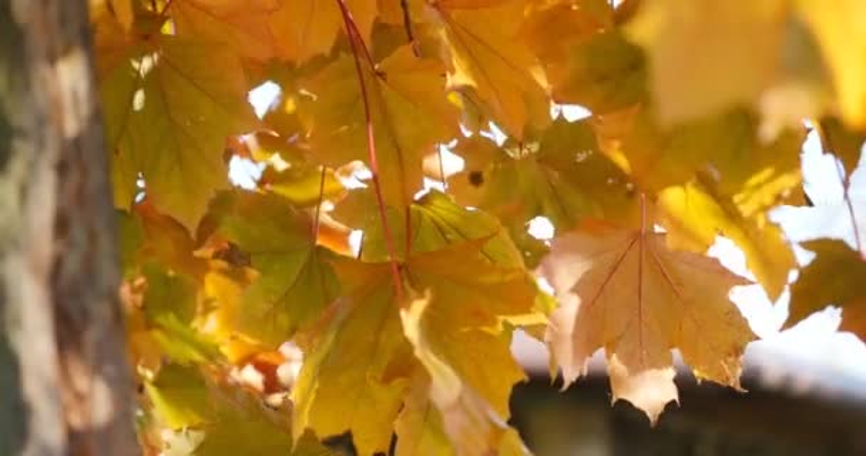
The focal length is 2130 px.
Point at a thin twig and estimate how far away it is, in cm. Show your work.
Location: (319, 204)
Endpoints: (314, 241), (324, 167)
Size in pixels = √((324 - 314)² + (241 - 167)²) = 75 px
True size ≈ 4.6 cm
Distance from the camera = focal length · true size / size in pixels = 2130 · 4.6 / 75 = 130.6 cm
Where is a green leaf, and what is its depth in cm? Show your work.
Location: (173, 121)
Endpoints: (165, 213), (178, 37)
Size in pixels = √((178 - 165)² + (213 - 37)²) = 176 px
True size ≈ 9.6 cm
Distance from the camera = focal length · true size / size in pixels = 2130 · 9.6 / 176 = 116.2 cm
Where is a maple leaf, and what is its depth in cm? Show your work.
Location: (643, 312)
Endpoints: (543, 267), (739, 358)
Size in pixels = √((739 - 543)² + (358 - 267)²) = 216 px
True size ≈ 12.1 cm
Distance from the camera = focal length · true size / size in pixels = 2130 · 12.1 / 216 = 119.3 cm
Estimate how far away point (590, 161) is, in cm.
124.2
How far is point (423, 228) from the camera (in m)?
1.24
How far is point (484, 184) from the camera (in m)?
1.30
